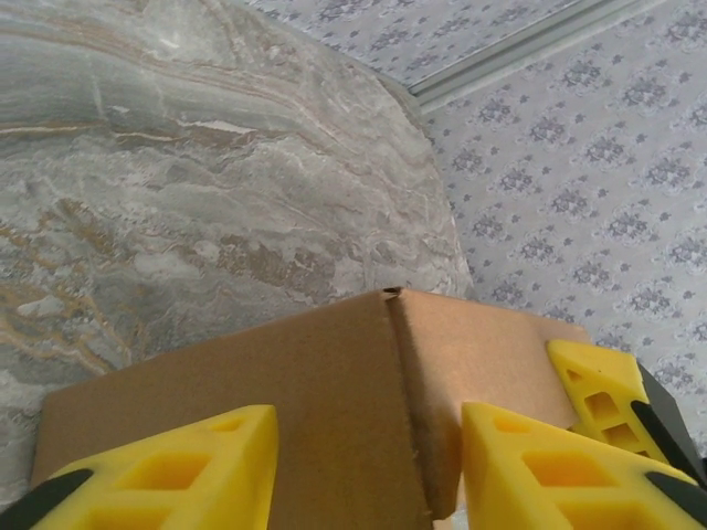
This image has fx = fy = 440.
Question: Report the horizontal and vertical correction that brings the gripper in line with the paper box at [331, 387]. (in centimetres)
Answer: 0.7 to the left / 0.7 up

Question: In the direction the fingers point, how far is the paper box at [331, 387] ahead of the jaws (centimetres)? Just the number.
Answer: 0.5

